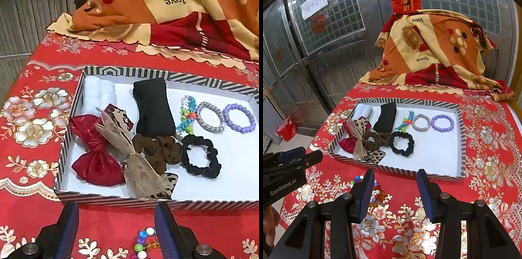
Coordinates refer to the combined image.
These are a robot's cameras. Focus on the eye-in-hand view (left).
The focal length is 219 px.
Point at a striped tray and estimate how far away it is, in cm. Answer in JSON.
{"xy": [175, 203], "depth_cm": 23.3}
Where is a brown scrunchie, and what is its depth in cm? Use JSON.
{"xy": [156, 152], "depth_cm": 27.9}
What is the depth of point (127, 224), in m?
0.249
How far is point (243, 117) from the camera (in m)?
0.348
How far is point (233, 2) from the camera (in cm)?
43.9
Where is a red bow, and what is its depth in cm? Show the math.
Location: (94, 156)
Endpoints: (75, 116), (104, 186)
Size in pixels = sqrt((104 - 75)^2 + (186 - 116)^2) = 76 px
Actual size: about 9.8 cm
Depth = focal length * actual size / size in pixels = 219 * 9.8 / 76 = 28.2 cm
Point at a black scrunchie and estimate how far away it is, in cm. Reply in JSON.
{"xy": [200, 156], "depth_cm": 30.0}
